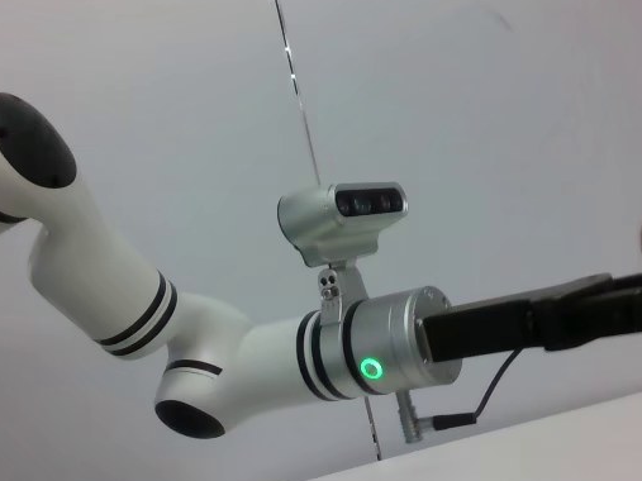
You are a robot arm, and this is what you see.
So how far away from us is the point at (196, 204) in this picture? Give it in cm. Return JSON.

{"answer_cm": 80.4}

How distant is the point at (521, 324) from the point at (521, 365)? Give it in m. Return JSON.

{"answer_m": 0.418}

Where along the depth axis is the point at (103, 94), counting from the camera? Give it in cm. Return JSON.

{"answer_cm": 79.8}

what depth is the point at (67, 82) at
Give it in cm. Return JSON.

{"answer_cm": 79.6}

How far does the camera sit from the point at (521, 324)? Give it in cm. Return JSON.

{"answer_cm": 43.2}

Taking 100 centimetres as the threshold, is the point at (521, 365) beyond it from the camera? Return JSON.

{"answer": false}

